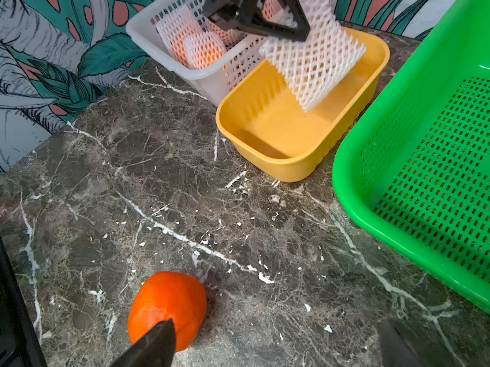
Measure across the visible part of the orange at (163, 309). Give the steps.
Physical span: about 7.0 cm
Edge pixels: (132, 304), (204, 316)
Span in pixels = sqrt((204 - 132)^2 + (316 - 304)^2) = 73 px
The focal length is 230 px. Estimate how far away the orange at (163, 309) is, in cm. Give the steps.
Depth = focal length * physical span / span in pixels = 230 * 7.0 / 73 = 22.1 cm
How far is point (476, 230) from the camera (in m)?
0.254
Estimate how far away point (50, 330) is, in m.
0.304
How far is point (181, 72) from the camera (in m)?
0.314
